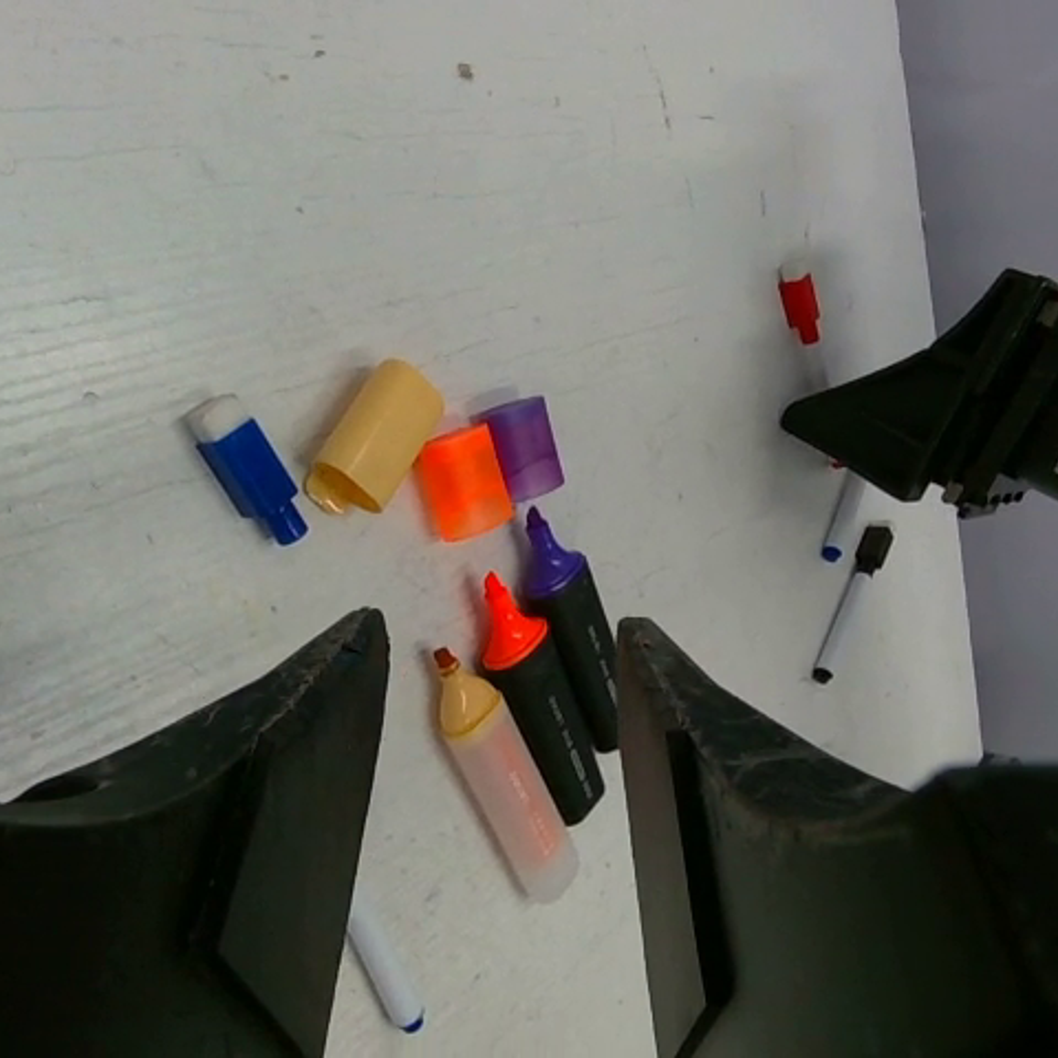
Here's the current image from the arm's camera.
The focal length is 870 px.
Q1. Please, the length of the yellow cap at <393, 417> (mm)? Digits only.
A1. 46

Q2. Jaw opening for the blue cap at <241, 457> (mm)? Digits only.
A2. 15

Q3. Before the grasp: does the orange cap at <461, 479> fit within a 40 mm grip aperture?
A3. yes

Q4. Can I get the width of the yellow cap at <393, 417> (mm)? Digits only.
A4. 23

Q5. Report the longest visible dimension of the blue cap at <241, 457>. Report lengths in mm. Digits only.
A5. 41

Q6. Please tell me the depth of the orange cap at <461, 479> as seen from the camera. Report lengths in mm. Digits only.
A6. 262

